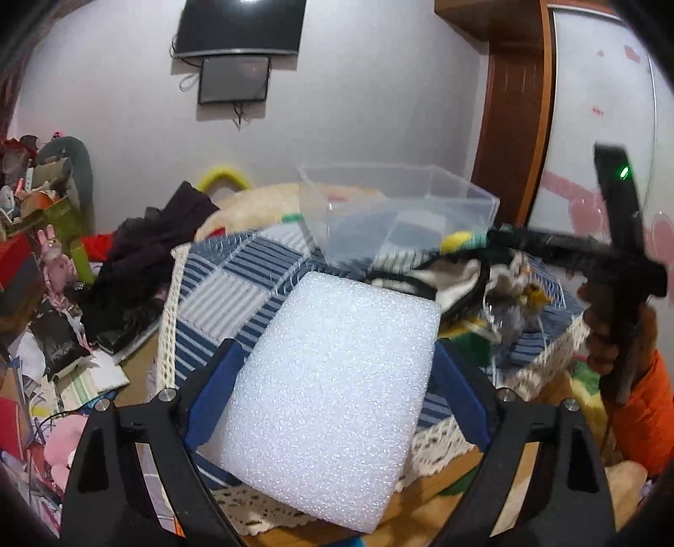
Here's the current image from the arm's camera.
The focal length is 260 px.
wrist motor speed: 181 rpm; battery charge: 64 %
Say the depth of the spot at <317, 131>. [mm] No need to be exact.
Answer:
1461
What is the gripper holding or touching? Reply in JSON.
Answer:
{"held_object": "white foam block"}
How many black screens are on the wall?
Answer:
Two screens
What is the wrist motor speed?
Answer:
181 rpm
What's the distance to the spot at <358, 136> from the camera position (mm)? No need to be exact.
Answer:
1581
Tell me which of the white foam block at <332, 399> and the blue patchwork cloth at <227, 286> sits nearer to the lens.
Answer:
white foam block
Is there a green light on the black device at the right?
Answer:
Yes, a small green light is lit on it.
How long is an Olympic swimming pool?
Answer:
50 metres
